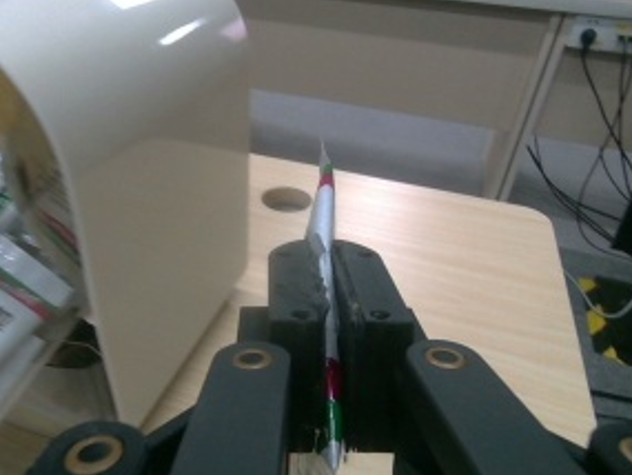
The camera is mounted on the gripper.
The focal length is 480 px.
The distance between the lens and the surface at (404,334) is 78mm.
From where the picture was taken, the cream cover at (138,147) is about 175mm away.
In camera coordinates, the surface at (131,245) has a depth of 186mm.
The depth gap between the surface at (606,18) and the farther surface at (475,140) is 883mm.
